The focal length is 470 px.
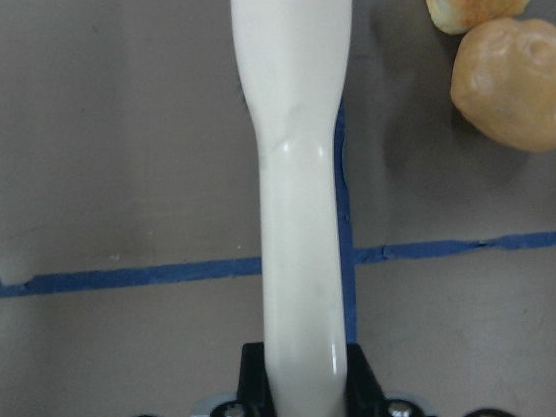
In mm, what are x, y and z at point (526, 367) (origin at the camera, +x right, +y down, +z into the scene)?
(162, 103, 309)

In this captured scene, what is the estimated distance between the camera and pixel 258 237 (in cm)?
27.2

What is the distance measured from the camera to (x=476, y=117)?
0.892ft

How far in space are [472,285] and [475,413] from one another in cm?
20.5

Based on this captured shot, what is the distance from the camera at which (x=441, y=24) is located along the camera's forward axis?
28.5 cm

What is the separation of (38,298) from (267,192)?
0.163m

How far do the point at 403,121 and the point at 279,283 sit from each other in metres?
0.180

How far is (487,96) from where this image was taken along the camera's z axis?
259 mm

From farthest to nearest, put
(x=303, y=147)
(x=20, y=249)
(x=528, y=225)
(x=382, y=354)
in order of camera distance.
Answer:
(x=528, y=225)
(x=382, y=354)
(x=20, y=249)
(x=303, y=147)

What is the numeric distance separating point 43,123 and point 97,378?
14.1 cm

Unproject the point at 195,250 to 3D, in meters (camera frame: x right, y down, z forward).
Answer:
(-0.047, 0.024, 0.264)

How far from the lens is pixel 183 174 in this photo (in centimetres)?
26.3

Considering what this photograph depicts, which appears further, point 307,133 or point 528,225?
point 528,225

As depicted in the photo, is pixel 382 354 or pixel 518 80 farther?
pixel 382 354

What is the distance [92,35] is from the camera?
254mm

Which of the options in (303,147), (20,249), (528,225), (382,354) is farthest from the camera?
(528,225)

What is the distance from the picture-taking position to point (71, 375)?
0.816ft

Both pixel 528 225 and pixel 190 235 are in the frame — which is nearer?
pixel 190 235

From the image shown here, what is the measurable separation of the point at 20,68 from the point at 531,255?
1.075 ft

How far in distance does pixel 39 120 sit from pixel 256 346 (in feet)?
0.582

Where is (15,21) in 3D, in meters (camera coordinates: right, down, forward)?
(-0.140, -0.100, 0.245)

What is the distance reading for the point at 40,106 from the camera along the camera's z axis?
0.812ft

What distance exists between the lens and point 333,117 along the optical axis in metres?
0.159
